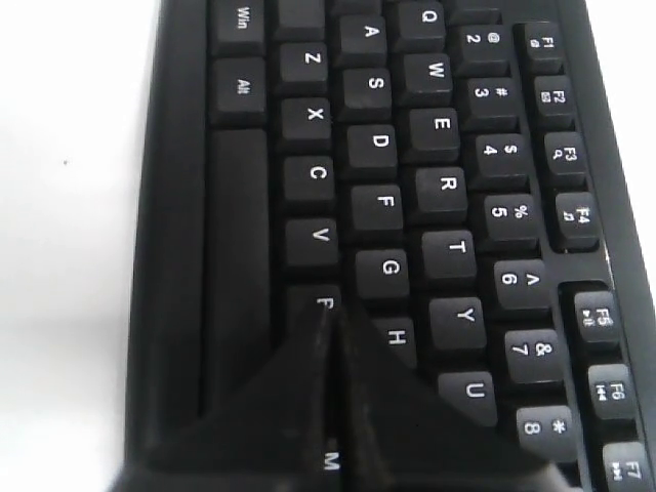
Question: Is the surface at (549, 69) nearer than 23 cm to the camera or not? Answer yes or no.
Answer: yes

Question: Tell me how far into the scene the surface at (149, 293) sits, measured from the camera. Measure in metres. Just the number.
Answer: 0.141

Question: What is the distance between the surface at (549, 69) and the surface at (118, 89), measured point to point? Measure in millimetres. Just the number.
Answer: 141

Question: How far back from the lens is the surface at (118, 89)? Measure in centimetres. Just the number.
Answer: 17.1

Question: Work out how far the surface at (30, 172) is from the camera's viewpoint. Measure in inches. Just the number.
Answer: 6.4

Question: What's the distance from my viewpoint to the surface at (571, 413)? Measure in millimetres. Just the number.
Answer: 132

